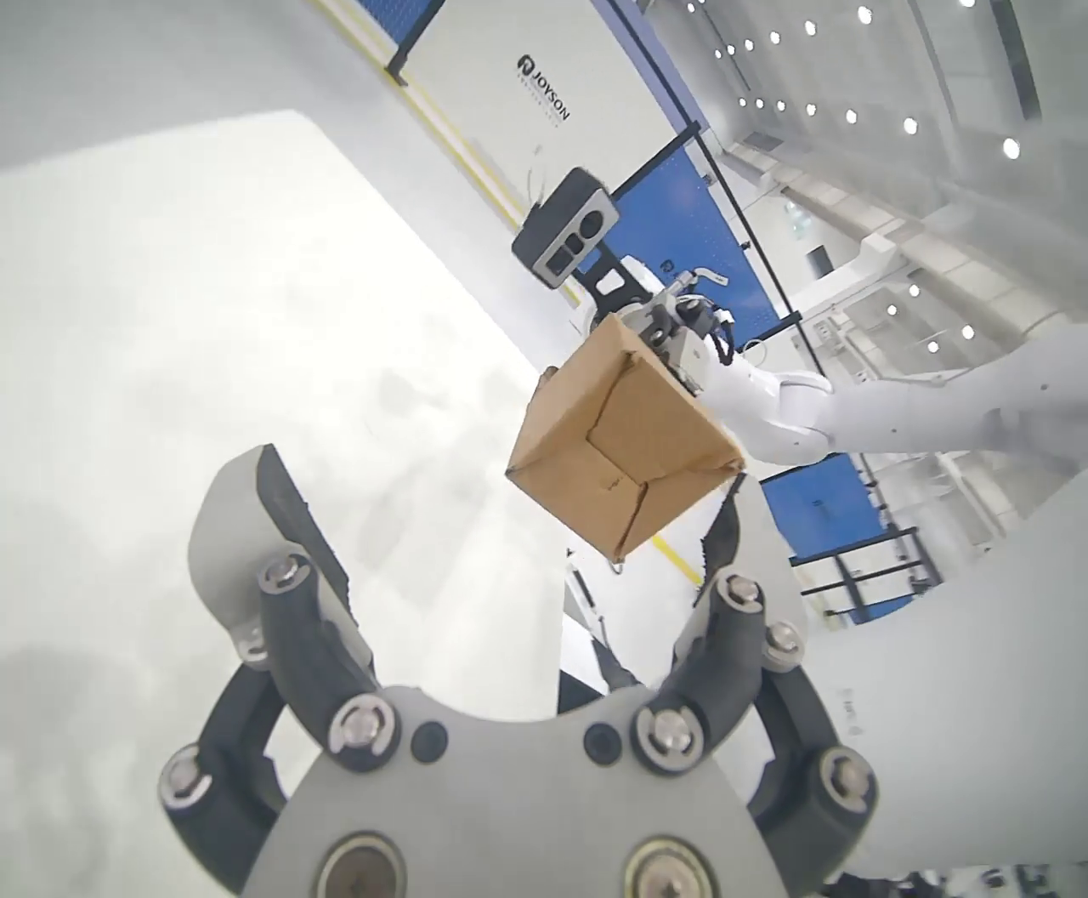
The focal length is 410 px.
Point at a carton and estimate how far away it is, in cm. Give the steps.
Location: (617, 450)
Edges: (546, 508), (682, 386)
Apparent size = sqrt((682 - 546)^2 + (508 - 386)^2) = 183 px
Real size: about 8.6 cm
Distance from the camera = focal length * real size / apparent size = 410 * 8.6 / 183 = 19.3 cm
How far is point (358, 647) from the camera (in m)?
0.07
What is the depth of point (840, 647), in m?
0.37
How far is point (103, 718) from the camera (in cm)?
17.0
